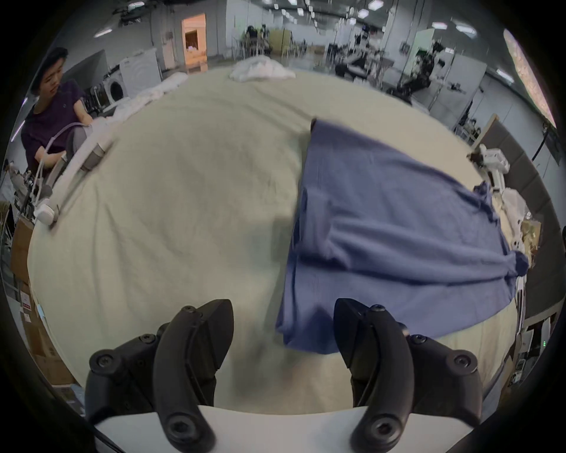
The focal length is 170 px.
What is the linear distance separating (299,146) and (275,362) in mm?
239

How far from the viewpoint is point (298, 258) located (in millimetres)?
139

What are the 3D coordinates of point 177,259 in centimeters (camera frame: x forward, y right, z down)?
(12.5, -9.2, 2.8)

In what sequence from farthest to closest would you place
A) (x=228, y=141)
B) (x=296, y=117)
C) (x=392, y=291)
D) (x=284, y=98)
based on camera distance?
(x=284, y=98)
(x=296, y=117)
(x=228, y=141)
(x=392, y=291)

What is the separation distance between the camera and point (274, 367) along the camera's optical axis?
0.306 ft

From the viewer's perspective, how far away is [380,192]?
0.644 feet

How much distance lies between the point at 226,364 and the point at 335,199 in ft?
0.62

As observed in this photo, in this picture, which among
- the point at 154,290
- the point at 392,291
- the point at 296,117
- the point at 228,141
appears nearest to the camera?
the point at 154,290

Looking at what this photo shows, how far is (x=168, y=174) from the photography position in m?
0.17

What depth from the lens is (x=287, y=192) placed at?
168mm

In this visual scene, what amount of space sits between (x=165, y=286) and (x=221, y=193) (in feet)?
0.34

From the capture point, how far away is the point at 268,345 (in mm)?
102

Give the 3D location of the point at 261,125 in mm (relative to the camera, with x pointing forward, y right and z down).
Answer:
(233, -35, -161)

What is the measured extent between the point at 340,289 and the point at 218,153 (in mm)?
211

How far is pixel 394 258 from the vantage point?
0.14m

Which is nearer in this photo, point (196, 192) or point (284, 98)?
point (196, 192)

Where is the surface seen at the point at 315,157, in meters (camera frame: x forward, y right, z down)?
(0.192, 0.040, -0.085)

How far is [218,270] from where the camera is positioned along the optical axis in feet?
0.41

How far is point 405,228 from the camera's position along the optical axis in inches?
6.22

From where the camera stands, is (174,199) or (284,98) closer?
(174,199)

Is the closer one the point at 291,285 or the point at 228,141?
the point at 291,285

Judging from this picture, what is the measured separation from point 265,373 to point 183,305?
8.2cm

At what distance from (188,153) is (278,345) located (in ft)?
0.80
